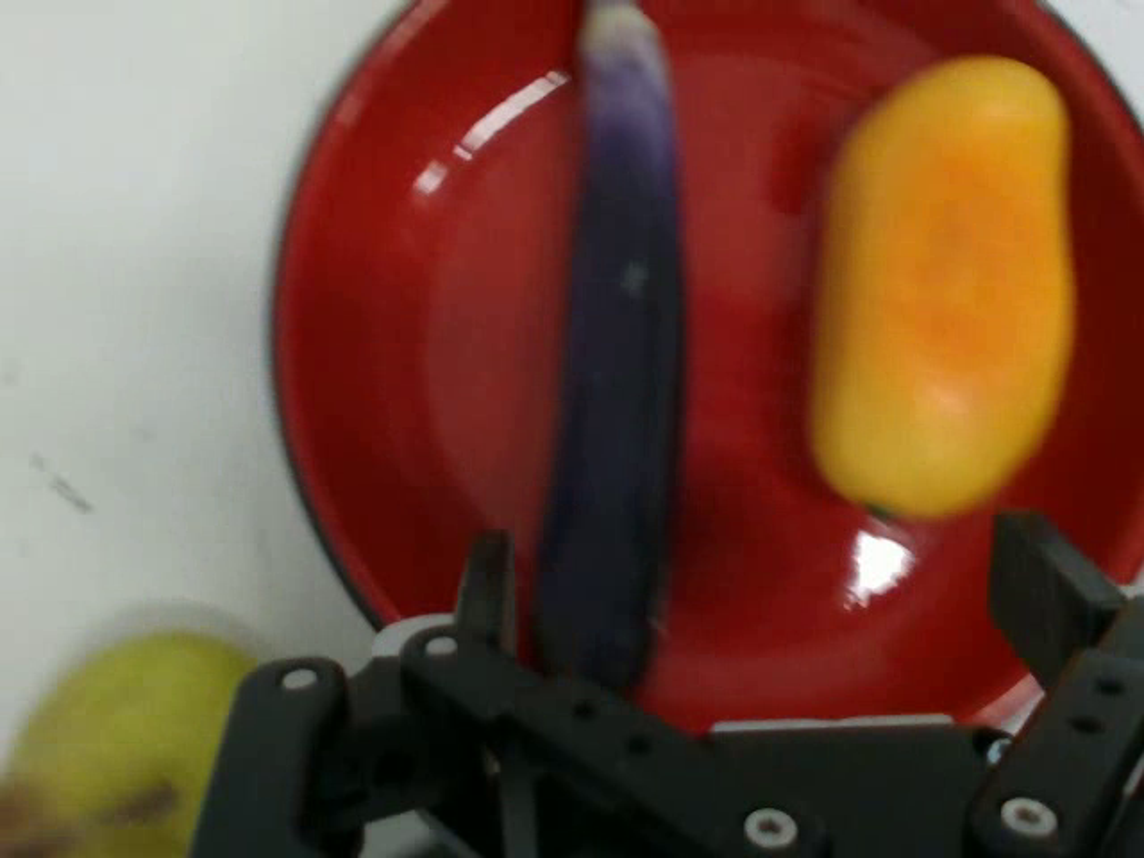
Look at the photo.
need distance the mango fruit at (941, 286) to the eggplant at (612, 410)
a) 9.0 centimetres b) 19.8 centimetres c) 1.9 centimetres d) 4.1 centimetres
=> a
